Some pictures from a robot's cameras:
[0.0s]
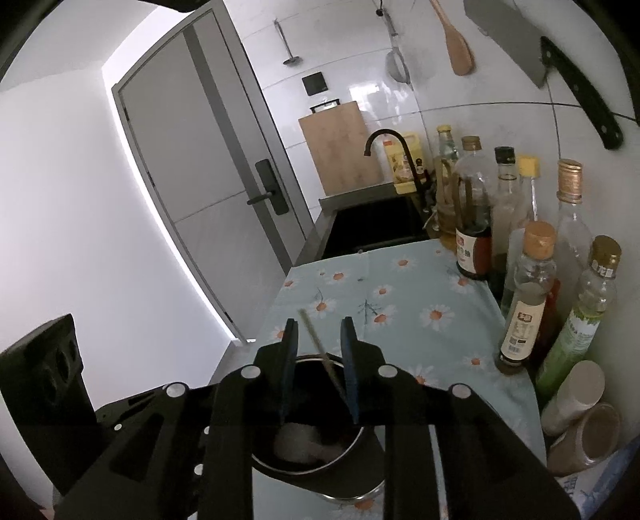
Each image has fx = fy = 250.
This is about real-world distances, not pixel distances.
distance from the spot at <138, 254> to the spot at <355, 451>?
Estimated: 61 inches.

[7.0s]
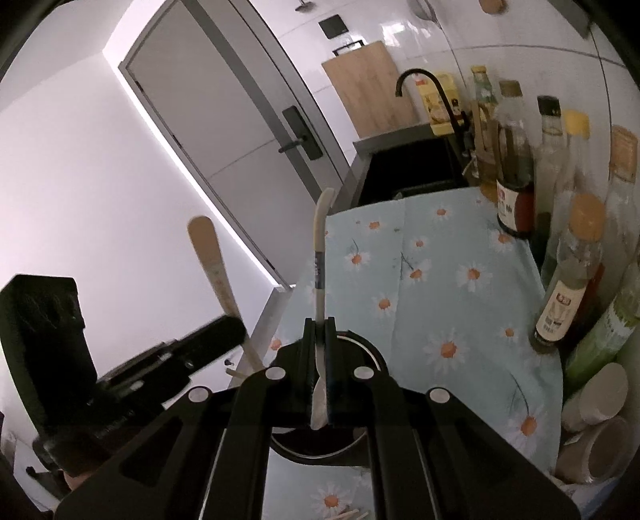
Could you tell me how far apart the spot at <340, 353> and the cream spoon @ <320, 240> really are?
Around 2 inches.

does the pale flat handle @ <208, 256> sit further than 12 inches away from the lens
Nope

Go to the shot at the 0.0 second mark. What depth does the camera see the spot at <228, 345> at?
That's 70 inches.

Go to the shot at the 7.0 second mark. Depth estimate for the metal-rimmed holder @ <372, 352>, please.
About 7 inches from the camera.

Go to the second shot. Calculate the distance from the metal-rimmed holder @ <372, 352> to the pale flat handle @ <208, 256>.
Just about 5 inches.

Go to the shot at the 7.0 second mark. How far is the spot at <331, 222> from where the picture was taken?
Roughly 25 inches from the viewpoint.

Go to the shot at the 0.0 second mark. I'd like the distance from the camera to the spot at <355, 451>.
5 inches or so.

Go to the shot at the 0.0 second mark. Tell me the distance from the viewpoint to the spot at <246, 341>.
It's roughly 72 inches from the lens.

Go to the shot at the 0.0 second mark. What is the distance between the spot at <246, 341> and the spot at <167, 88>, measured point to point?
Estimated: 72 inches.

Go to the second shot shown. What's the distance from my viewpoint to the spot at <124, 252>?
Around 40 inches.

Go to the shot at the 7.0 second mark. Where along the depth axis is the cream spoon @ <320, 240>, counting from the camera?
I'd say 4 inches.

